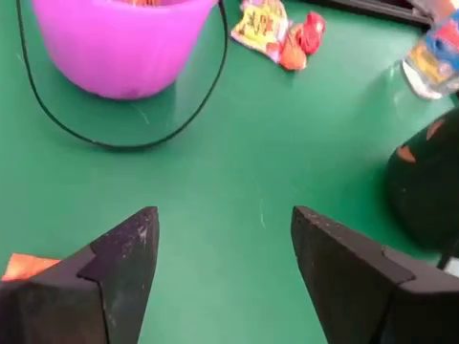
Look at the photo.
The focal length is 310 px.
Give the distance from the end effector fingertips to the black bucket seen at (x=444, y=173). [centimeters] 29.6 cm
Give the distance from the end effector fingertips to the purple bucket seen at (x=119, y=44). [centimeters] 18.8 cm
